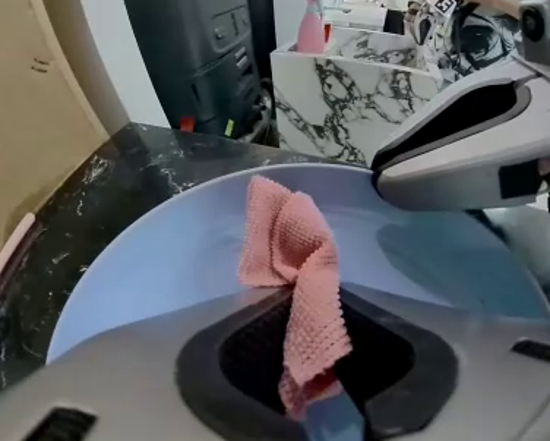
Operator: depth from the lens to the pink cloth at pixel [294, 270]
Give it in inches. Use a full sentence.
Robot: Measured from the camera, the pink cloth at pixel [294, 270] is 4.3 in away.
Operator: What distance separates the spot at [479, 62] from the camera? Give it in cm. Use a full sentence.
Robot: From where the picture was taken, the spot at [479, 62] is about 43.3 cm away.
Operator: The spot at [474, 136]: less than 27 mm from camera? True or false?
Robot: false
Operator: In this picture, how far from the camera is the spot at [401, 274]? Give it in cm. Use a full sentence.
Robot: The spot at [401, 274] appears at a camera distance of 11.9 cm.
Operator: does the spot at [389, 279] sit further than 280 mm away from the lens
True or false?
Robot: false
